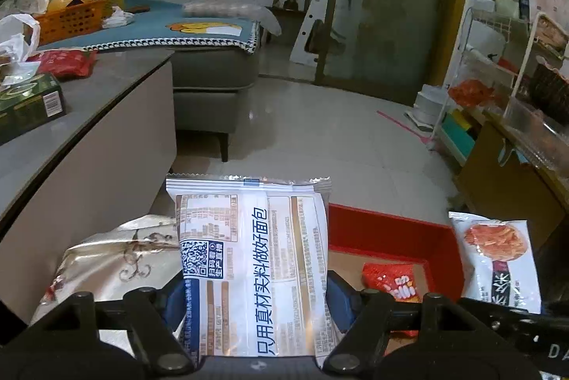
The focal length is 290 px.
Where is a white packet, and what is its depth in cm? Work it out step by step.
Position in the image: (252, 238)
Edge pixels: (183, 273), (326, 267)
Size in the image = sqrt((326 - 183)**2 + (273 - 267)**2) = 143 px
Real size ~ 6.7 cm
Distance from the camera = focal length * real size / size in the image = 290 * 6.7 / 143 = 13.6 cm
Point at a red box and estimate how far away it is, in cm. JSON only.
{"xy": [354, 231], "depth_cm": 33.9}
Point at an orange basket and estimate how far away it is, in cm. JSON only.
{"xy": [76, 20], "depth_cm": 65.6}
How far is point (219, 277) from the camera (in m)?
0.13
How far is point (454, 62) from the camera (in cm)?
109.9
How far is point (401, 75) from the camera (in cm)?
149.7
